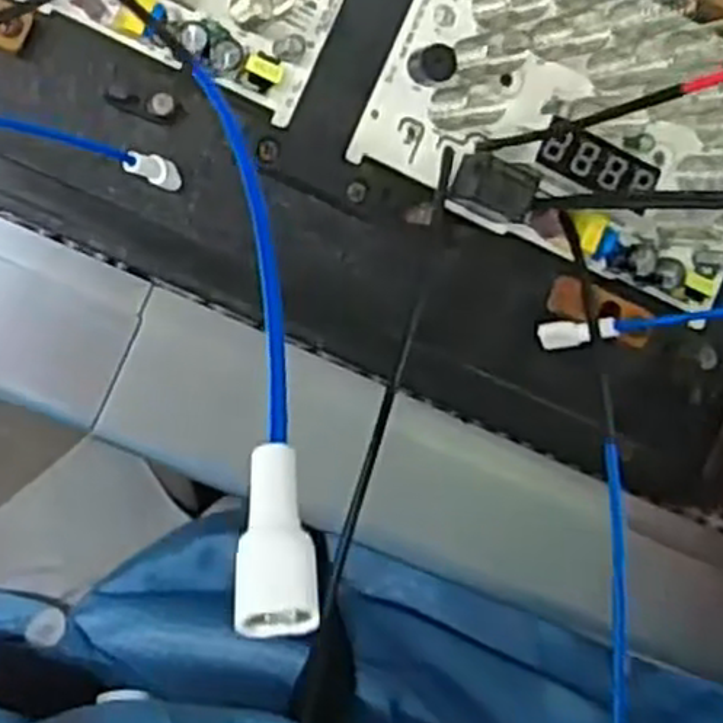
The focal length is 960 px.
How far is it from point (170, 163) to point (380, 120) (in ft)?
0.226

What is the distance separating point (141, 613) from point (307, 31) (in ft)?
0.973

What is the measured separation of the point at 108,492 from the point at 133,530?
24mm

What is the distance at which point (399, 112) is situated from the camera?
29.8 centimetres

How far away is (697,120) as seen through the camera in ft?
1.093

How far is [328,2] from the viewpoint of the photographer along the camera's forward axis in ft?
0.930

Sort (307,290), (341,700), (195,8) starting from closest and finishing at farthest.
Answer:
(195,8)
(307,290)
(341,700)

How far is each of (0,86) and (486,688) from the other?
365 mm

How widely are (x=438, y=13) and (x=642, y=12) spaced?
6.6 cm

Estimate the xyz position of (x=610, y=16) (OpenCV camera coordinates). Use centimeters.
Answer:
(8.0, -11.2, 31.5)

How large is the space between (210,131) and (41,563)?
0.289 metres

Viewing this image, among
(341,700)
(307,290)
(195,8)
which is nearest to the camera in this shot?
(195,8)

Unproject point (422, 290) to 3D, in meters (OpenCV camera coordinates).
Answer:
(0.018, -0.024, 0.314)

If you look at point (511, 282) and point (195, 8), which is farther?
point (511, 282)

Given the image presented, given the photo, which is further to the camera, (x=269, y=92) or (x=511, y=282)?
(x=511, y=282)

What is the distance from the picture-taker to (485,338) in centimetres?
32.4

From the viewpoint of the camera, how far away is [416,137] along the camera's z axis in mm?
301

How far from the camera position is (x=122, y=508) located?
0.516 metres

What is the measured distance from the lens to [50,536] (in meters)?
0.488

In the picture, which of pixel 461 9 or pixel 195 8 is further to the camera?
pixel 461 9

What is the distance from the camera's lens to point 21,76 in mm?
255

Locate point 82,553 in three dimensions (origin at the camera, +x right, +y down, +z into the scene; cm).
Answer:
(-14.3, 9.7, 49.5)

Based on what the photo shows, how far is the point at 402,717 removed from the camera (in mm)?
448
